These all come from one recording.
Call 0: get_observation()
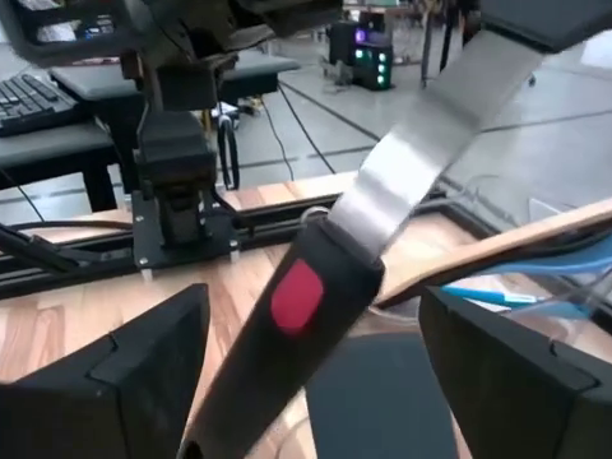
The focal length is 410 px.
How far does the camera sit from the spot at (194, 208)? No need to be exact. It's roughly 48 cm from the lens.
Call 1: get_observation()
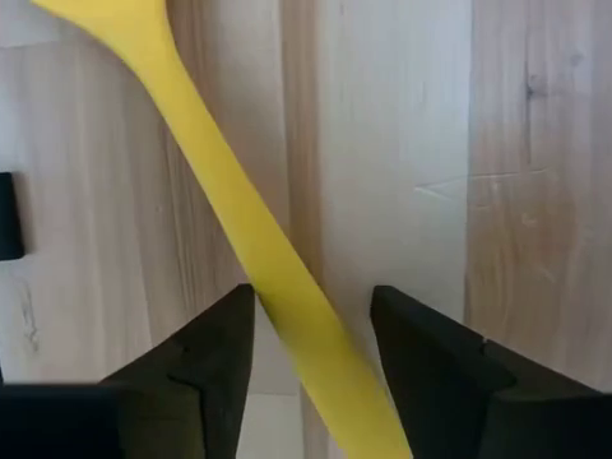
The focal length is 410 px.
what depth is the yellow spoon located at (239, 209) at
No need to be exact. Depth: 10 cm.
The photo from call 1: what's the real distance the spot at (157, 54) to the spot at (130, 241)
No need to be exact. Roughly 5 cm in a straight line.
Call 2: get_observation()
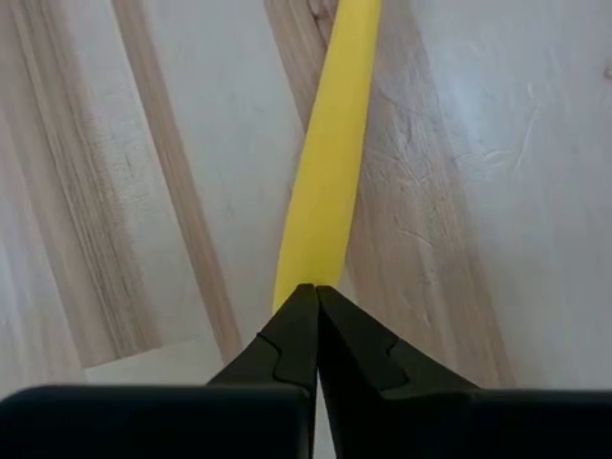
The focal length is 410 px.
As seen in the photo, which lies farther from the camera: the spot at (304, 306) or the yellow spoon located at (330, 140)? It would be the yellow spoon located at (330, 140).
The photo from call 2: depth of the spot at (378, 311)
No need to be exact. Looks like 12 cm.
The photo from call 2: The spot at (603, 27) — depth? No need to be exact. 12 cm or so.
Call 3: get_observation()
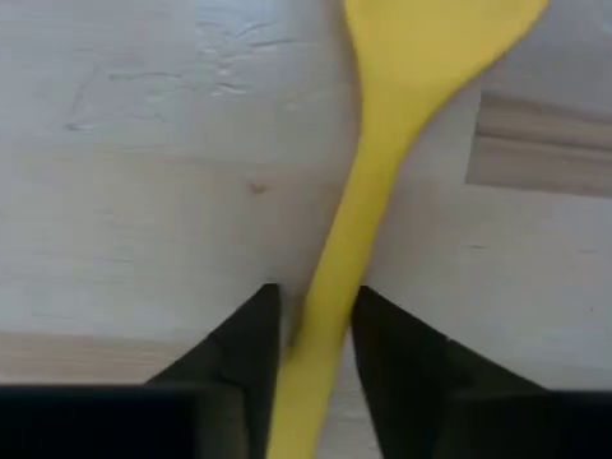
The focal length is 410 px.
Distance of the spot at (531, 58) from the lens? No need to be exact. Roughly 9 cm.
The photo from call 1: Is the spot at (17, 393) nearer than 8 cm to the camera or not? yes
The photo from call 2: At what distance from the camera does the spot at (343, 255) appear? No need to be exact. Close to 12 cm.
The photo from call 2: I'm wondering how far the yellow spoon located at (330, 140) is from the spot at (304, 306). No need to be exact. About 5 cm, straight-line.
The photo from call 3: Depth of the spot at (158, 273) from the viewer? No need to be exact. Roughly 10 cm from the viewpoint.
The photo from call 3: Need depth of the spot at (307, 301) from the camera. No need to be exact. About 10 cm from the camera.
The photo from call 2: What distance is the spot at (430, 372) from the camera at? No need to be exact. Somewhere near 6 cm.
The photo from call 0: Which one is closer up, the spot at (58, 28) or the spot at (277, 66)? That's the spot at (58, 28).
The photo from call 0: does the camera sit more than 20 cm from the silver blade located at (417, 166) no
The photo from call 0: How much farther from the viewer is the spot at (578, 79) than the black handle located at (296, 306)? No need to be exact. 472 cm, approximately.
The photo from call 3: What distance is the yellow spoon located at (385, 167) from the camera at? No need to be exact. Approximately 9 cm.
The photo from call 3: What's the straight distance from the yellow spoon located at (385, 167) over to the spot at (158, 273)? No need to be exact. Close to 6 cm.
